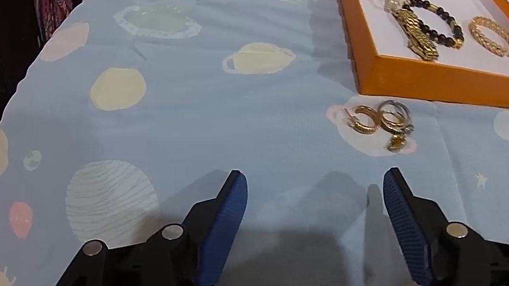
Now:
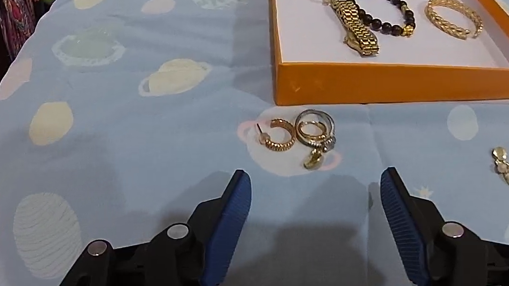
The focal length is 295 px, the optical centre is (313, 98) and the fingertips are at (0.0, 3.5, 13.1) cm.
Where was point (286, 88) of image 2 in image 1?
[375, 79]
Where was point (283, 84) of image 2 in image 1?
[373, 75]
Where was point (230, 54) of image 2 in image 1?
[311, 45]
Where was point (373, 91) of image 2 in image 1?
[439, 90]
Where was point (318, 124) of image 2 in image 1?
[396, 114]
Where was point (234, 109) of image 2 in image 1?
[321, 94]
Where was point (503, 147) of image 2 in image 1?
out of view
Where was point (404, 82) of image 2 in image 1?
[466, 85]
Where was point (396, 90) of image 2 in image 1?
[458, 91]
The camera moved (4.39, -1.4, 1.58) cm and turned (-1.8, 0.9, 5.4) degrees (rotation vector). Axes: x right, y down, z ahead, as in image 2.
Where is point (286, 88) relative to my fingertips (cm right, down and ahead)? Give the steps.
Match in image 1: (375, 79)
Lens distortion: small
With the camera's turn undone = (375, 79) rotated by (1.8, -0.9, -5.4) degrees = (368, 64)
Parallax in x = 368 - 286 = 82 px
Pixels from centre = 368 - 313 = 55 px
Depth = (focal length * move right - pixels from centre * move ahead) / parallax = (295 * 4.39 - 55 * 1.58) / 82 = (1295.05 - 86.9) / 82 = 1208.15 / 82 = 14.7 cm
Right of the camera = (x - centre x) * depth / focal length = (286 - 313) * 14.7 / 295 = -1.3 cm
Down from the camera = (y - centre y) * depth / focal length = (88 - 98) * 14.7 / 295 = -0.5 cm
Offset = (right, down, depth) - fingertips = (-1.3, -0.5, 14.7) - (0.0, 3.5, 13.1) = (-1.3, -4.0, 1.6) cm
Between the fingers? no
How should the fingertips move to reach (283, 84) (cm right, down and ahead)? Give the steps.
Match in image 1: (373, 75)
Lens distortion: small
With the camera's turn undone = (373, 75) rotated by (1.8, -0.9, -5.4) degrees = (366, 60)
Parallax in x = 366 - 283 = 83 px
Pixels from centre = 366 - 313 = 53 px
Depth = (focal length * move right - pixels from centre * move ahead) / parallax = (295 * 4.39 - 53 * 1.58) / 83 = (1295.05 - 83.74) / 83 = 1211.31 / 83 = 14.6 cm
Right of the camera = (x - centre x) * depth / focal length = (283 - 313) * 14.6 / 295 = -1.5 cm
Down from the camera = (y - centre y) * depth / focal length = (84 - 98) * 14.6 / 295 = -0.7 cm
Offset = (right, down, depth) - fingertips = (-1.5, -0.7, 14.6) - (0.0, 3.5, 13.1) = (-1.5, -4.2, 1.5) cm
Between the fingers? no
